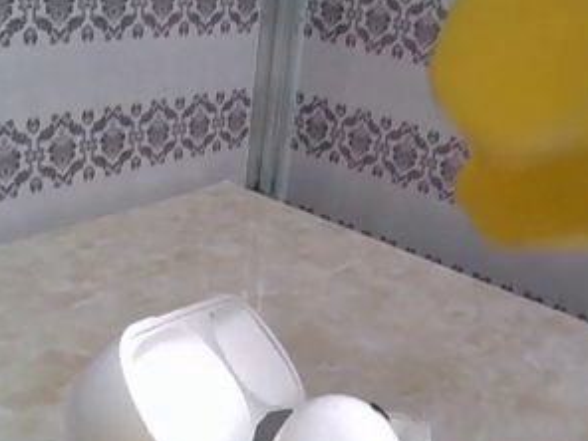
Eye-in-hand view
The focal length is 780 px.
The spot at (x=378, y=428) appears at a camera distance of 7.9 centimetres.
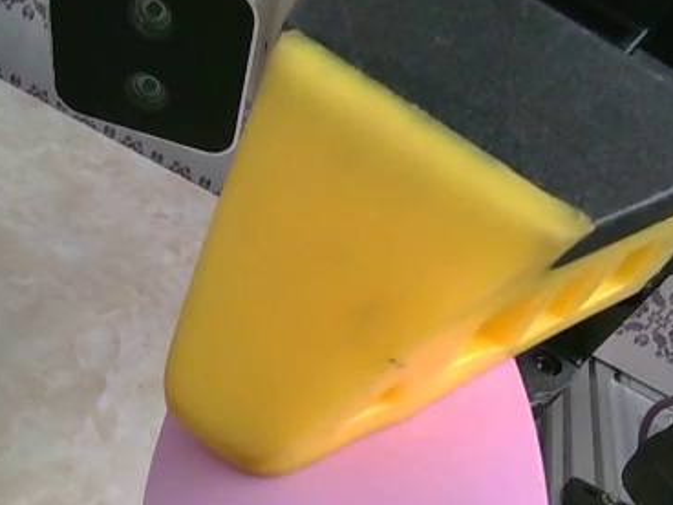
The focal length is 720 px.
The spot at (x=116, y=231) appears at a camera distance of 58.5 centimetres.
